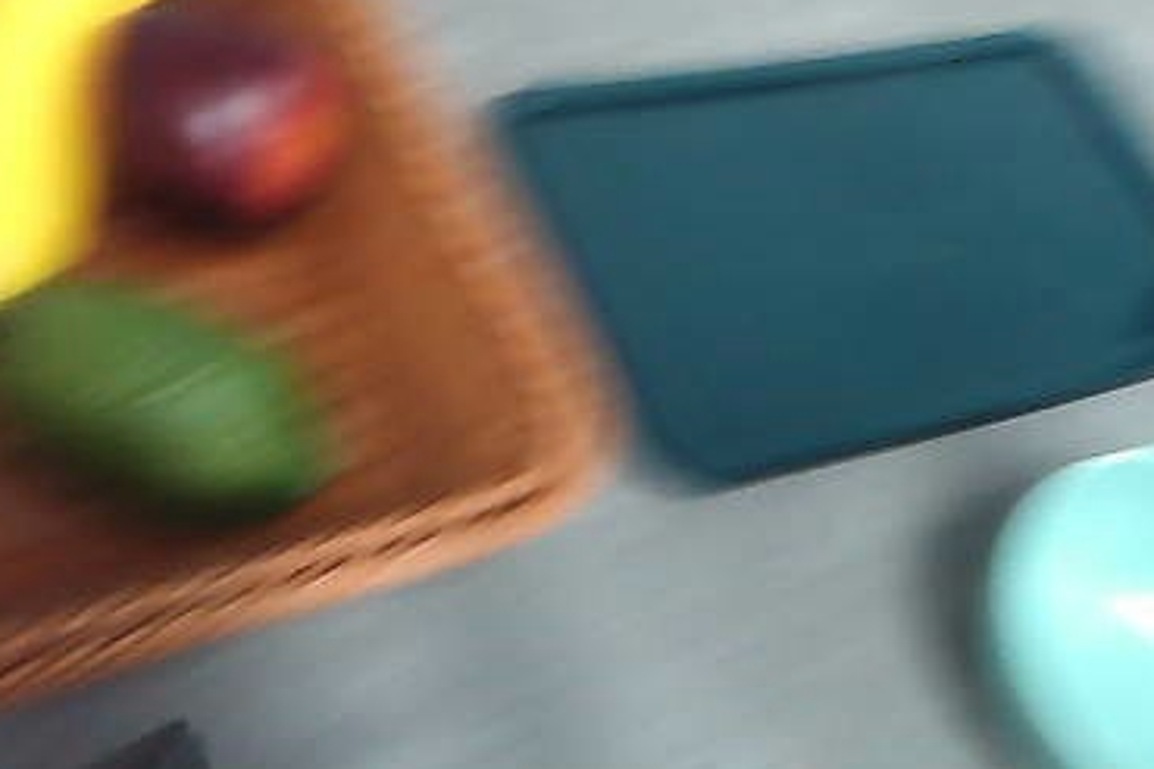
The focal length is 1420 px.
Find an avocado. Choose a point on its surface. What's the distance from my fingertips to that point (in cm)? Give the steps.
Where the fingertips would meet: pixel (751, 755), depth ~ 12.3 cm
Avocado: pixel (157, 398), depth ~ 33.6 cm
Ahead = object depth - fingertip depth = 33.6 - 12.3 = 21.3 cm
Right of the fingertips ~ -13.8 cm
Down from the fingertips ~ -3.3 cm
Total distance = sqrt(ahead**2 + right**2 + down**2) = sqrt(21.3**2 + (-13.8)**2 + (-3.3)**2) = 25.6 cm
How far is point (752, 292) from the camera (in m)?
0.473
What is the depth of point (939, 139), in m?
0.539
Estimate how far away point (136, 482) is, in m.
0.344
